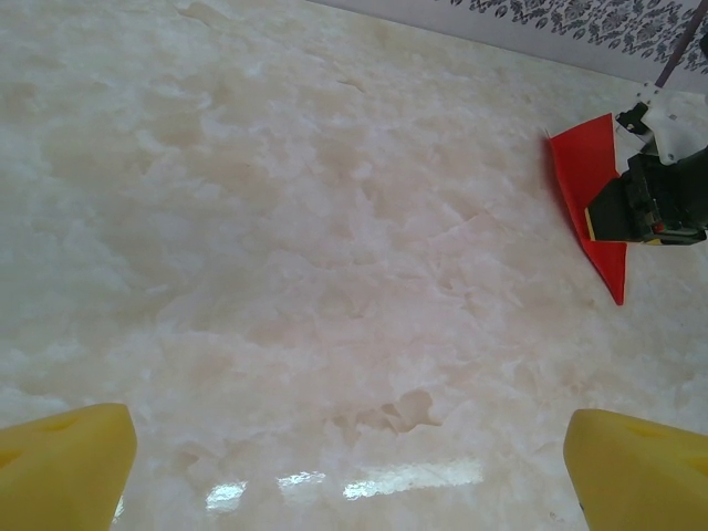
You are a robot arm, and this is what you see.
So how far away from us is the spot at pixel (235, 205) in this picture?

approximately 333 mm

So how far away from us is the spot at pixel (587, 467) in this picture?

approximately 86 mm

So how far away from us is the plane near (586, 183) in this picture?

approximately 425 mm

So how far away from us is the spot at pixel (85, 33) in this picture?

approximately 352 mm

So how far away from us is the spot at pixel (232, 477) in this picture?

approximately 257 mm

